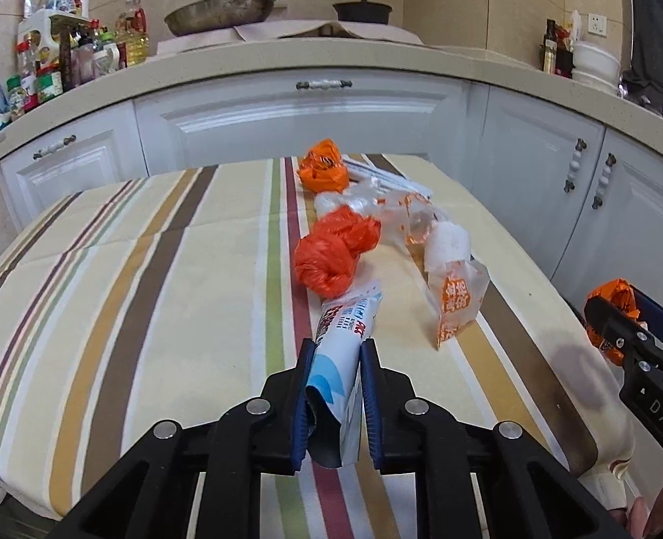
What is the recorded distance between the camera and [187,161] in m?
0.57

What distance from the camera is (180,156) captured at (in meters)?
0.56

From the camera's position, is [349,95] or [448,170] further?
[448,170]

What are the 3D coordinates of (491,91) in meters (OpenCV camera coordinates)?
(0.406, -0.459, 0.611)

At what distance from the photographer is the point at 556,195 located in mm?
524

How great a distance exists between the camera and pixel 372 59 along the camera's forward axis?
0.54 meters

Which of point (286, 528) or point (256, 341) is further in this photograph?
point (256, 341)

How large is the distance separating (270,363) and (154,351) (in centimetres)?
8.9

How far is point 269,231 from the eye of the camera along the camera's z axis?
1.022ft

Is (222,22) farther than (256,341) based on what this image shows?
Yes

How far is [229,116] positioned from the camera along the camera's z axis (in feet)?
1.79

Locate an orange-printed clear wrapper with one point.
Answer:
(455,296)

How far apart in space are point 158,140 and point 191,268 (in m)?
0.43

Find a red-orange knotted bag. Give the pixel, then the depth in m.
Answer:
(334, 251), 0.213 m

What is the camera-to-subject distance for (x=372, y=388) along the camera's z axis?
89 millimetres

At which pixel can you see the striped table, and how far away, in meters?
[141, 276], 0.255 meters

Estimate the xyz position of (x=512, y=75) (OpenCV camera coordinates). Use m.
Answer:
(0.408, -0.447, 0.504)

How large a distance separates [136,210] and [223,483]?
43.2cm

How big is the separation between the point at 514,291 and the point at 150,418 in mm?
295

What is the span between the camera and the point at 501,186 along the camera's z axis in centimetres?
68.8
